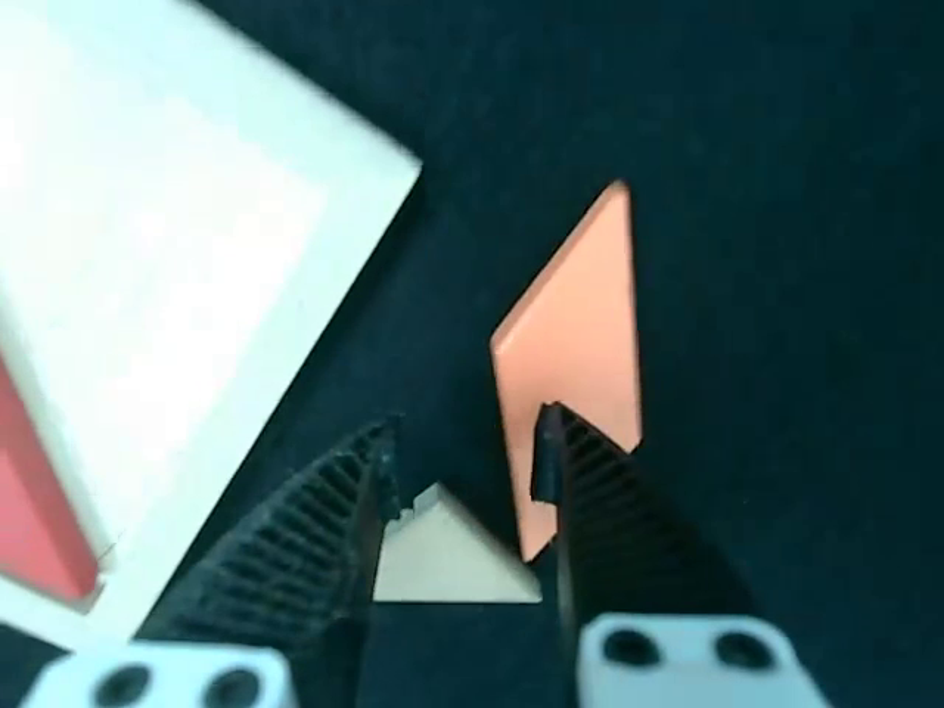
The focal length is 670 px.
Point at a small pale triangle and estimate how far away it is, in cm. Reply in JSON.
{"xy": [450, 553], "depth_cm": 13.5}
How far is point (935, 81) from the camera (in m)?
0.12
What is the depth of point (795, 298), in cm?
13.2
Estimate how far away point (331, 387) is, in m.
0.13
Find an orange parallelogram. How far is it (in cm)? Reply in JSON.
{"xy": [574, 362], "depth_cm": 12.7}
